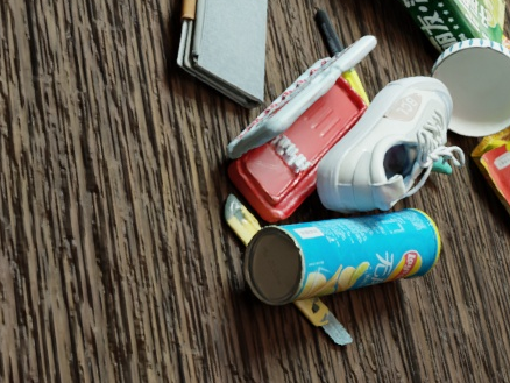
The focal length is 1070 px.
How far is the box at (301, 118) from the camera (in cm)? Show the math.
Opposite edges: (232, 183), (376, 39)
Actual size across the line of sight ≈ 19.9 cm
Size in pixels = sqrt((376 - 232)^2 + (183 - 39)^2) = 204 px
Depth = focal length * actual size / size in pixels = 1070 * 19.9 / 204 = 104.4 cm
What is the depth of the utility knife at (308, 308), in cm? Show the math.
Opposite edges: (225, 199), (345, 345)
Actual size across the line of sight ≈ 17.6 cm
Size in pixels = sqrt((345 - 225)^2 + (345 - 199)^2) = 189 px
Depth = focal length * actual size / size in pixels = 1070 * 17.6 / 189 = 99.6 cm
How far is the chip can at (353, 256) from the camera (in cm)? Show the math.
Opposite edges: (243, 269), (439, 245)
Actual size across the line of sight ≈ 18.6 cm
Size in pixels = sqrt((439 - 243)^2 + (269 - 245)^2) = 197 px
Depth = focal length * actual size / size in pixels = 1070 * 18.6 / 197 = 101.0 cm
